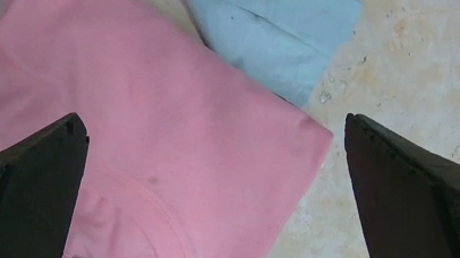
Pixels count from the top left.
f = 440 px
Query: lateral offset of the light blue cloth at (277, 20) from the end effector's fingertips.
(A) 4.3 cm to the left (B) 4.3 cm to the right
Result: (B)
Query: tcp to the light blue cloth at (277, 20) along the approach axis, how far
(A) 147.6 cm (B) 32.3 cm (C) 69.0 cm (D) 15.1 cm
Result: (D)
Query: How far forward must the end effector still travel before its fingertips draw even with the pink cloth at (203, 162)?
(A) 3.8 cm (B) 1.6 cm (C) 2.5 cm (D) 5.8 cm
Result: (D)
Query: Which way, and how far, should the hand shift sideways to be centered on the pink cloth at (203, 162)?
Result: 0.8 cm to the left
